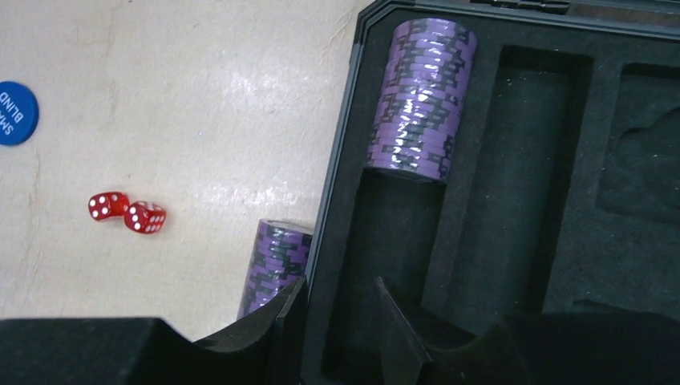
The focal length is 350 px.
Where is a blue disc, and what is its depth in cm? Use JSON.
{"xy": [18, 98], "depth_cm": 26.0}
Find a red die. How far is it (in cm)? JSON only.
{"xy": [145, 216], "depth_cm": 22.7}
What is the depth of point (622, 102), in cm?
16.1
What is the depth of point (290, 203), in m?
0.228
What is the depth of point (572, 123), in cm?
16.2
